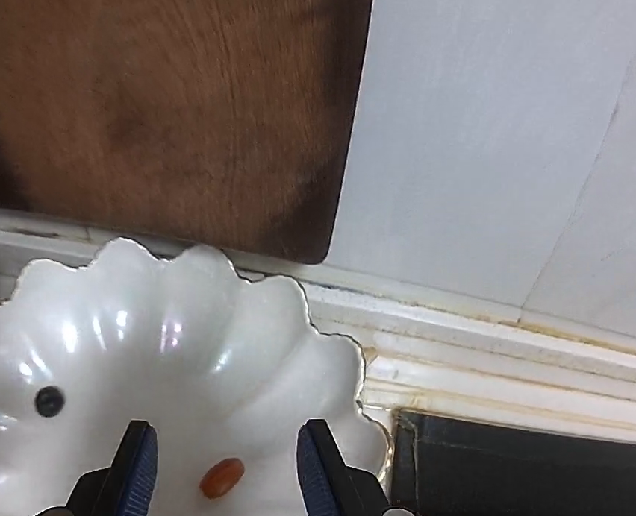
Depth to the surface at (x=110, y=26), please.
18.9 cm
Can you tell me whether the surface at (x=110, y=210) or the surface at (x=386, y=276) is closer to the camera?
The surface at (x=110, y=210)
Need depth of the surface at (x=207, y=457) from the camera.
26.0 cm
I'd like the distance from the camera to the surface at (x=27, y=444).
23.8 cm
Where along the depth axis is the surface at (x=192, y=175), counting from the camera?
24.3 cm
